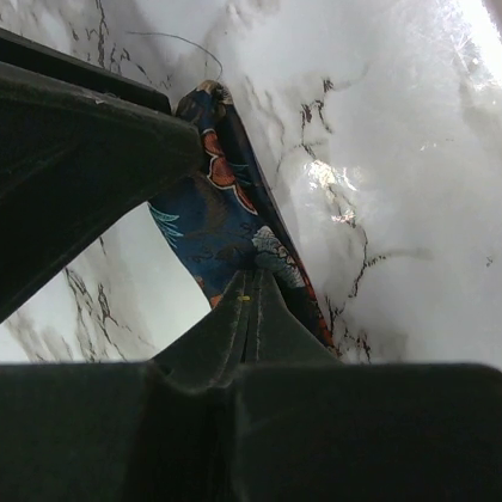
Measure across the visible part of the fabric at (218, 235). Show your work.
Actual size: about 3.4 cm
Endpoints: (177, 254), (277, 211)
Size in the image = sqrt((277 - 177)^2 + (254 - 211)^2) = 109 px
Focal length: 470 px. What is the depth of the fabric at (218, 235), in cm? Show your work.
Depth = focal length * actual size / size in the image = 470 * 3.4 / 109 = 14.7 cm
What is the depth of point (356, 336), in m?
0.147
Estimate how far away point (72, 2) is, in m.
0.169
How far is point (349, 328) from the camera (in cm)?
14.7
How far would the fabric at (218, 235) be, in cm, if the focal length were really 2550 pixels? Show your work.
Depth = focal length * actual size / size in the image = 2550 * 3.4 / 109 = 79.5 cm
